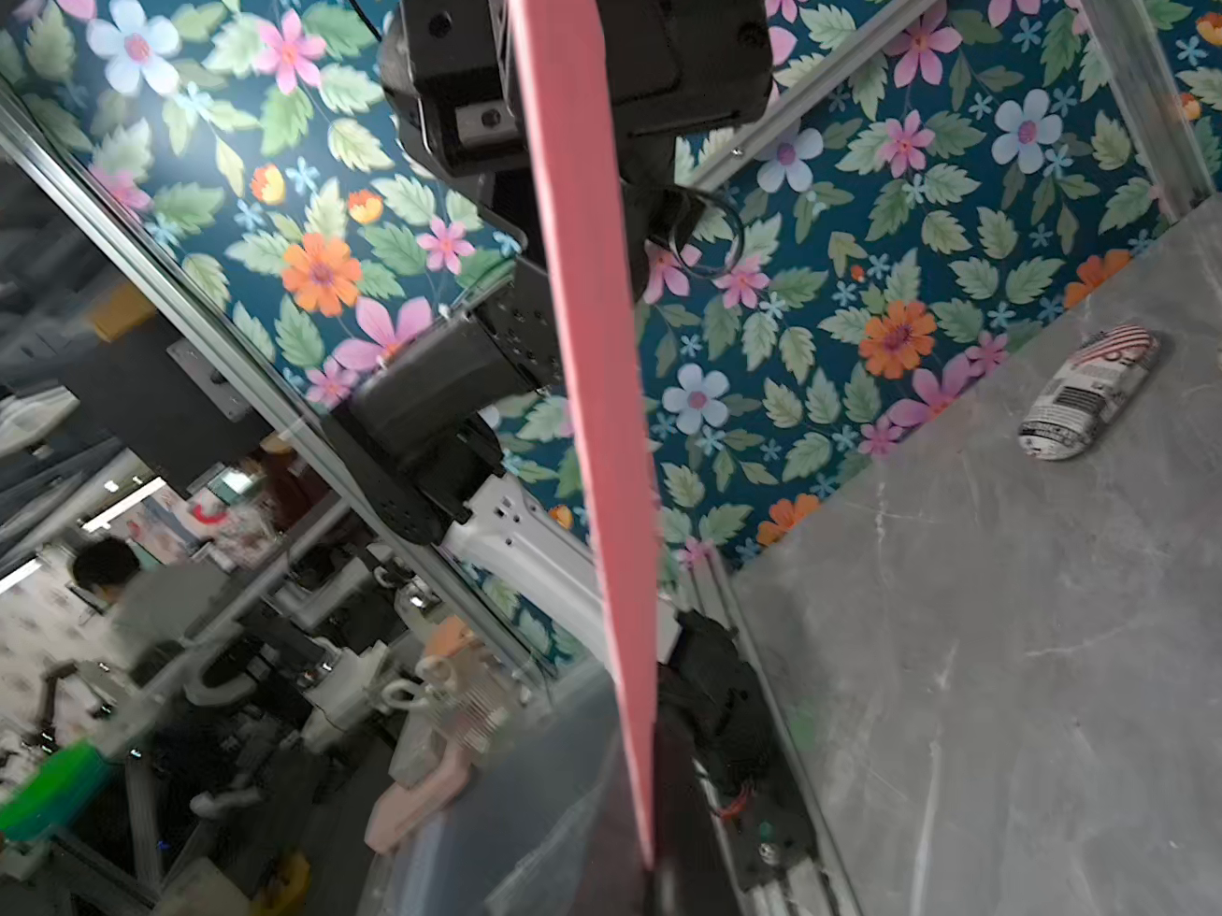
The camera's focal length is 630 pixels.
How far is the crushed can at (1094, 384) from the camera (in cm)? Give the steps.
Real size ≈ 16.7 cm
Edge pixels: (1034, 457), (1142, 327)
Apparent size = sqrt((1142 - 1034)^2 + (457 - 327)^2) = 169 px
Distance = focal length * real size / apparent size = 630 * 16.7 / 169 = 62.3 cm
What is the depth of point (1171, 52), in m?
0.714
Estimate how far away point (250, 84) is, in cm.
67.8
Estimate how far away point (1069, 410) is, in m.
0.593
